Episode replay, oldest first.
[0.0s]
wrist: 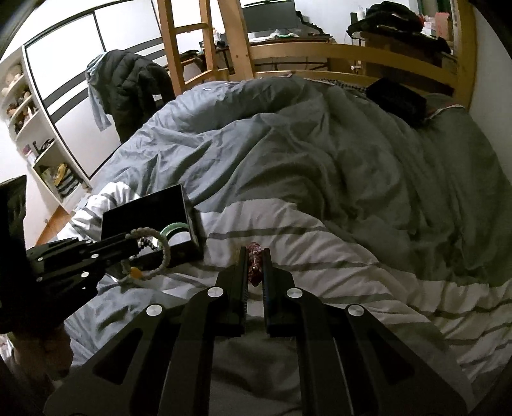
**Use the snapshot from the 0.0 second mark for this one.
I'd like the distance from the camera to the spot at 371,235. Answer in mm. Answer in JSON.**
{"estimate_mm": 248}

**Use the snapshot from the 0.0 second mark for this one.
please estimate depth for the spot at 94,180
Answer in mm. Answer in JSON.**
{"estimate_mm": 1587}

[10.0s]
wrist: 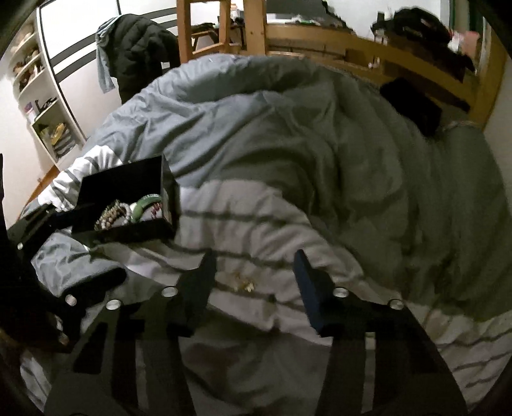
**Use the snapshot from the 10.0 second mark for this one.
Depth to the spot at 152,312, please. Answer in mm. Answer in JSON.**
{"estimate_mm": 67}

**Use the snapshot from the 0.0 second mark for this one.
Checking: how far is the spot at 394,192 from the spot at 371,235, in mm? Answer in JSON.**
{"estimate_mm": 90}

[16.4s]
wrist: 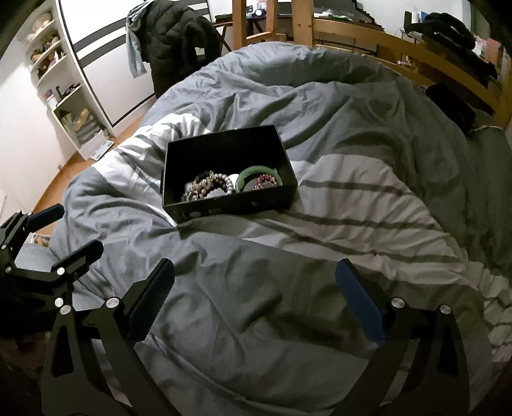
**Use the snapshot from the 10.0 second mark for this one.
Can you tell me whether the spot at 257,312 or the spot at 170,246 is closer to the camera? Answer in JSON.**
{"estimate": "spot at 257,312"}

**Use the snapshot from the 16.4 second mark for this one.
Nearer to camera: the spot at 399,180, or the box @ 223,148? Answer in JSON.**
{"estimate": "spot at 399,180"}

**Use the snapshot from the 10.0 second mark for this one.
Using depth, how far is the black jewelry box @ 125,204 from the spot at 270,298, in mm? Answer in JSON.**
{"estimate_mm": 284}

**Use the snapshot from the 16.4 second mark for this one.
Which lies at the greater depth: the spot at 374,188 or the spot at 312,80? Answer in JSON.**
{"estimate": "spot at 312,80"}

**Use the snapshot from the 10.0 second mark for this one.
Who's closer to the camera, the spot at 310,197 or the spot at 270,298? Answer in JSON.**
{"estimate": "spot at 270,298"}

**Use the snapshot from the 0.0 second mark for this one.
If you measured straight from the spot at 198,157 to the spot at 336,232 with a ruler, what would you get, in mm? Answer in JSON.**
{"estimate_mm": 300}

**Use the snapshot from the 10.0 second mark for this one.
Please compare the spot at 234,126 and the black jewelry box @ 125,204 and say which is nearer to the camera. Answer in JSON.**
{"estimate": "black jewelry box @ 125,204"}

